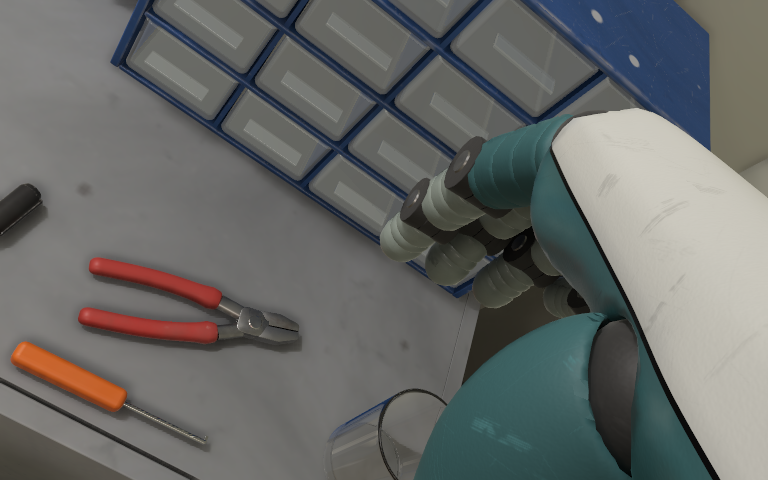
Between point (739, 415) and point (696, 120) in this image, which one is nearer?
point (739, 415)

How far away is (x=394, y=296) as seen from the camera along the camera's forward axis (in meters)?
0.700

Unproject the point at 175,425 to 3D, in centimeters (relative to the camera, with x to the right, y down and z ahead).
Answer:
(-15.1, 13.4, 52.1)

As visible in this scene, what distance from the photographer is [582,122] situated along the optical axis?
0.435 ft

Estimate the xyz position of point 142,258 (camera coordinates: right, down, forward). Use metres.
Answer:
(-0.191, 0.015, 0.571)

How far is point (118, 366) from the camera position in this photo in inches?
20.69

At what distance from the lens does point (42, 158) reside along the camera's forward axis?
55.9 centimetres

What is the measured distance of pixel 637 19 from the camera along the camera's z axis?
55.4cm

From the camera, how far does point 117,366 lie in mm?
525

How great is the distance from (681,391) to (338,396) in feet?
1.820

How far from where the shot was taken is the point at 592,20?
510 millimetres

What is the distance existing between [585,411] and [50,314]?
498 millimetres

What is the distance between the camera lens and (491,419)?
10.1 cm

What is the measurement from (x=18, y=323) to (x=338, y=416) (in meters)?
0.258

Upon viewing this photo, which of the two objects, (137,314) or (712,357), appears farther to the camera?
(137,314)

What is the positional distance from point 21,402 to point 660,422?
0.493 m

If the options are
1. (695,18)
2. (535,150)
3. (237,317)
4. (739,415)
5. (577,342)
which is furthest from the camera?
(695,18)

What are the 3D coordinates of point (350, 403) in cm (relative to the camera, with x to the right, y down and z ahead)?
(-2.9, 14.1, 62.2)

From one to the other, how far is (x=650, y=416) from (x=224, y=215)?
0.574m

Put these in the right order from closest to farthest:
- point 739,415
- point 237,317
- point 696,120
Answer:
1. point 739,415
2. point 696,120
3. point 237,317

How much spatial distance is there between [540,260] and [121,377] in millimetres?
405

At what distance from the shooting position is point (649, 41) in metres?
0.549

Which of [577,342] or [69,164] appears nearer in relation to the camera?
[577,342]
